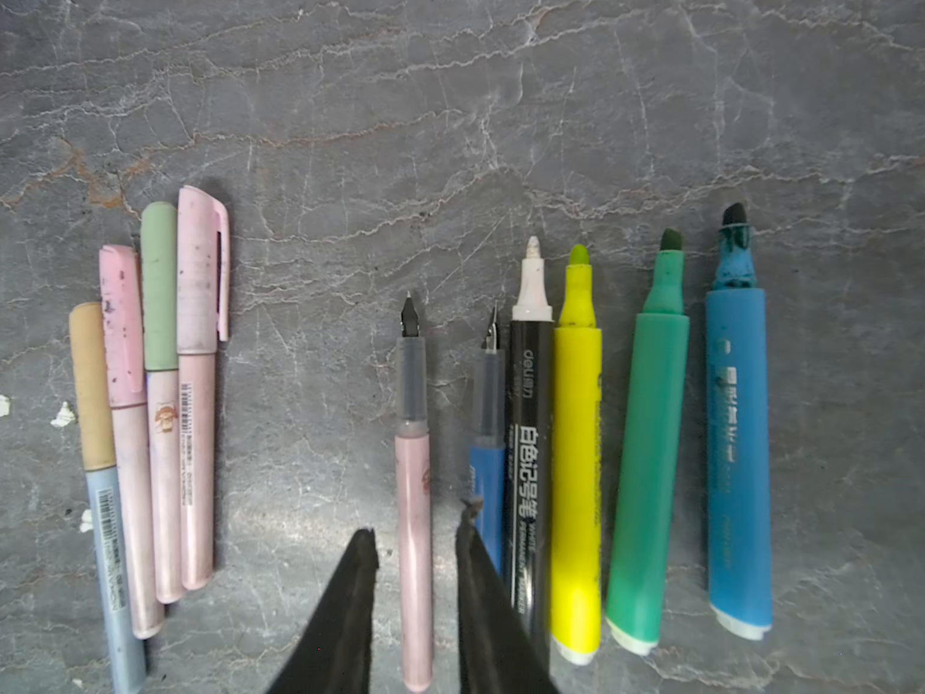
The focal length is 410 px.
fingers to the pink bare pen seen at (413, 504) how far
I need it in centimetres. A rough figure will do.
Approximately 4 cm.
